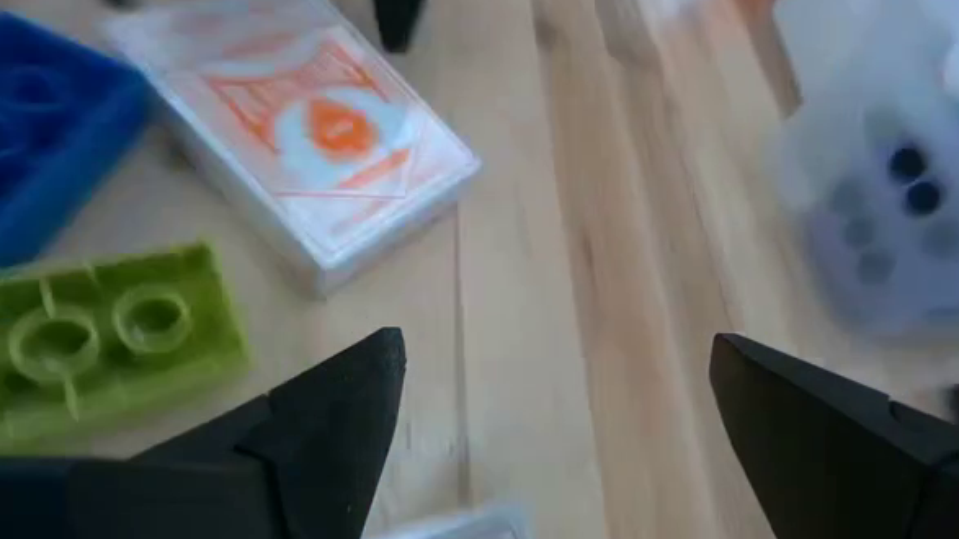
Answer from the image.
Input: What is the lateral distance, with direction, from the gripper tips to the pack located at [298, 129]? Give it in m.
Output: 0.072m left.
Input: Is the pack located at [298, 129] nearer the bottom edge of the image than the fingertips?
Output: No.
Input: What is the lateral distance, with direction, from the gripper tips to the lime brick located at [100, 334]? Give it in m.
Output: 0.096m left.
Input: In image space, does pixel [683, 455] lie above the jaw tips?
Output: No.
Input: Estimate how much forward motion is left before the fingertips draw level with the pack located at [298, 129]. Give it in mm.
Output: About 61mm.
